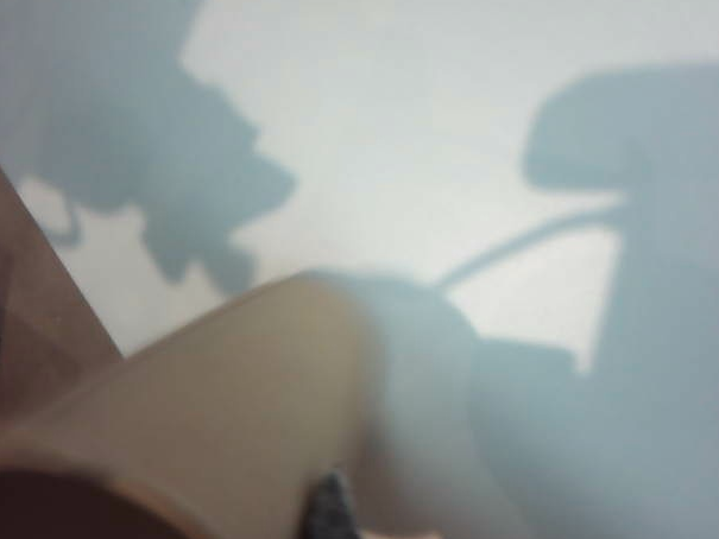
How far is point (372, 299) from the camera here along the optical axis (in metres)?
0.163

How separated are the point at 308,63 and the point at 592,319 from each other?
0.364ft

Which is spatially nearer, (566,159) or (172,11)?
(566,159)

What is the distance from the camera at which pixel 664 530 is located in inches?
5.11

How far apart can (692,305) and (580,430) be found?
0.133ft

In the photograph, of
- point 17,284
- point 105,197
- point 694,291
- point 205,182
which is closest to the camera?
point 694,291

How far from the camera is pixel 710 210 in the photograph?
4.74 inches

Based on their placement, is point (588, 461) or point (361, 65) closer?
point (588, 461)

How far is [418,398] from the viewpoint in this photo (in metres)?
0.158

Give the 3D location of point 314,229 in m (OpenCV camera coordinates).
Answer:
(-0.014, -0.013, 0.171)

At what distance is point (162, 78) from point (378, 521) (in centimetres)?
16.9

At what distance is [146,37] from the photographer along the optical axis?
199mm

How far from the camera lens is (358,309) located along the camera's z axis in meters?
0.166

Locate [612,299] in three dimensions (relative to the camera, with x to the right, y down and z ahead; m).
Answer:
(0.061, 0.007, 0.131)

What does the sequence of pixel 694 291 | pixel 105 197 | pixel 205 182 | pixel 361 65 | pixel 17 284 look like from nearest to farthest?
pixel 694 291
pixel 361 65
pixel 205 182
pixel 105 197
pixel 17 284

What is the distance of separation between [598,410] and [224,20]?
6.49 inches

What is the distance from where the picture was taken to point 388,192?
0.158m

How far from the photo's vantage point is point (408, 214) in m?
0.155

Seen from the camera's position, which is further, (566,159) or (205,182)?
(205,182)

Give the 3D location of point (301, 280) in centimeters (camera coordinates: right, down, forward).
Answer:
(-1.9, 0.4, 17.5)

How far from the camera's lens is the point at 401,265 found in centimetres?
15.8

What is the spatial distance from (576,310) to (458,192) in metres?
0.043

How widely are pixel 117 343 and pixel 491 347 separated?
6.06 inches
